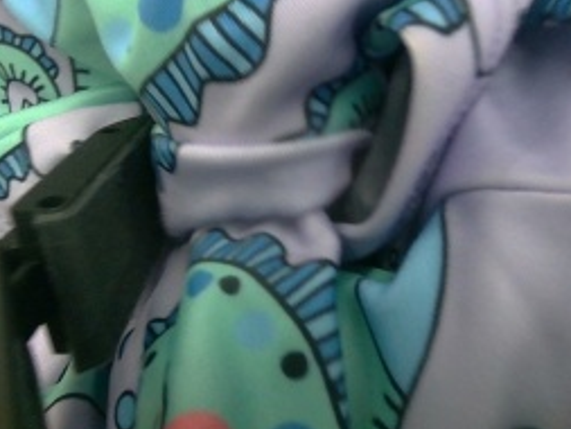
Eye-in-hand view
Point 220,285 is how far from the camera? 5.0 centimeters
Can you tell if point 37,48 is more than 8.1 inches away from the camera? No
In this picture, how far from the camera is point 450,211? 5.1 centimeters
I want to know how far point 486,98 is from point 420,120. 1.1 centimeters
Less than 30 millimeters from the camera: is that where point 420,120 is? No
